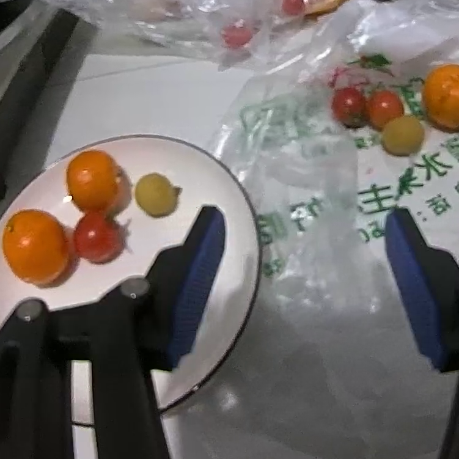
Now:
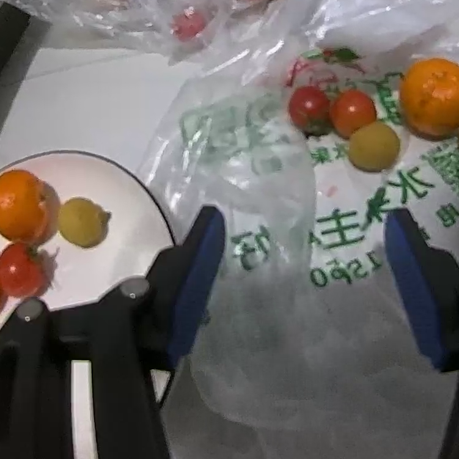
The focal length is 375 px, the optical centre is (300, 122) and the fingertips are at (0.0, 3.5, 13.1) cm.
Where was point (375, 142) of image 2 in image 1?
[403, 133]
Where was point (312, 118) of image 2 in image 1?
[352, 113]
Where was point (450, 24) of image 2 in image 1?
out of view
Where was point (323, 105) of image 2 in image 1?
[360, 102]
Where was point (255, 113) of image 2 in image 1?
[302, 109]
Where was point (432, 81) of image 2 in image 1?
[449, 82]
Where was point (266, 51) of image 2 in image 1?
[316, 55]
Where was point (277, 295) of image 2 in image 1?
[328, 250]
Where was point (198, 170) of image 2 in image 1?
[260, 153]
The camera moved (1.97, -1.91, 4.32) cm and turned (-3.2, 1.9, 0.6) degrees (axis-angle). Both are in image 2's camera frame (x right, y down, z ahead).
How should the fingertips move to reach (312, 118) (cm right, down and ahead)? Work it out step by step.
Match in image 1: (352, 113)
Lens distortion: small
Corrected for the turn = (352, 113) rotated by (3.2, -1.9, -0.6) degrees = (339, 92)
Disparity in x = 339 - 312 = 27 px
Pixels from centre = 339 - 300 = 39 px
Depth = (focal length × move right - pixels from centre × move ahead) / disparity = (375 × 1.97 - 39 × 4.32) / 27 = (738.75 - 168.48) / 27 = 570.27 / 27 = 21.1 cm
Right of the camera = (x - centre x) × depth / focal length = (312 - 300) × 21.1 / 375 = 0.7 cm
Down from the camera = (y - centre y) × depth / focal length = (118 - 122) × 21.1 / 375 = -0.2 cm
Offset = (right, down, depth) - fingertips = (0.7, -0.2, 21.1) - (0.0, 3.5, 13.1) = (0.7, -3.7, 8.0) cm
Between the fingers? no
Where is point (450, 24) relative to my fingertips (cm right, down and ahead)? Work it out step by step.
Match in image 1: out of view, so can't triangulate
Depth ≈ 21.0 cm
Right of the camera ≈ 9.1 cm
Down from the camera ≈ -6.0 cm
Offset = (right, down, depth) - fingertips = (9.1, -6.0, 21.0) - (0.0, 3.5, 13.1) = (9.1, -9.5, 7.9) cm
Between the fingers? no
